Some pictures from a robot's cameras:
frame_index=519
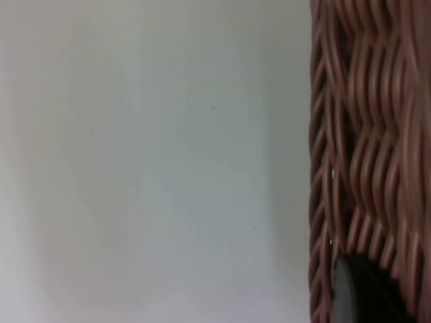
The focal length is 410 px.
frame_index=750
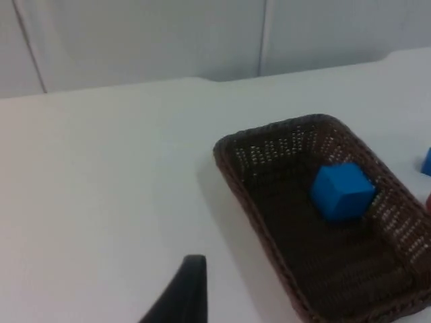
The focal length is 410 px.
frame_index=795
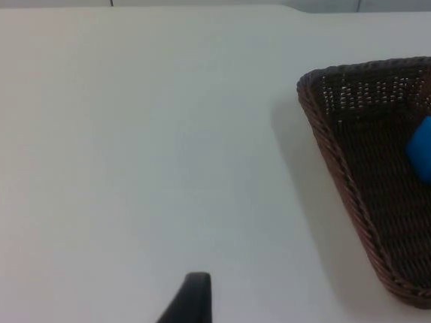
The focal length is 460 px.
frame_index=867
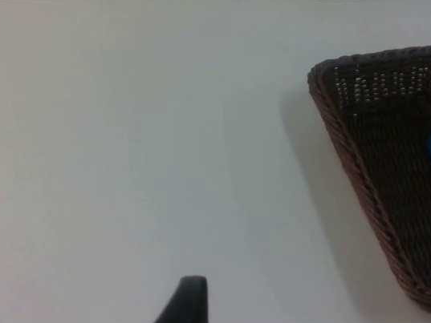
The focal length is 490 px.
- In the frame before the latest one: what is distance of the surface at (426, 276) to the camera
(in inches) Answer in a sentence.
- The surface at (426, 276) has a depth from the camera of 17 in.
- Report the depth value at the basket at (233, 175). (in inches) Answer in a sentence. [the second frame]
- The range from the camera to the basket at (233, 175) is 20 in.
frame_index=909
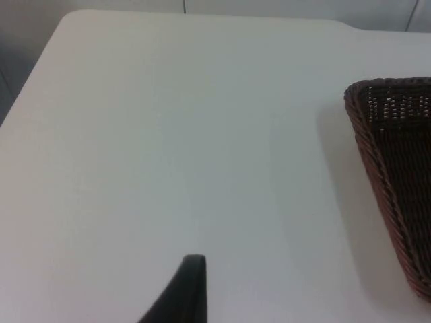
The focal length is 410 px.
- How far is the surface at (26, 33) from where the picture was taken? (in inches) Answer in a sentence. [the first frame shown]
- In camera coordinates, the surface at (26, 33) has a depth of 9 in.
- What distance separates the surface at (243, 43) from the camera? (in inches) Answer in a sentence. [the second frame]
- Looking through the camera, the surface at (243, 43) is about 30 in away.
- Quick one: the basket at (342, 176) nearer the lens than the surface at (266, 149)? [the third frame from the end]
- yes
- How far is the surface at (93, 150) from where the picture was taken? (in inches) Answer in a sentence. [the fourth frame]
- Measured from the camera, the surface at (93, 150) is 21 in away.
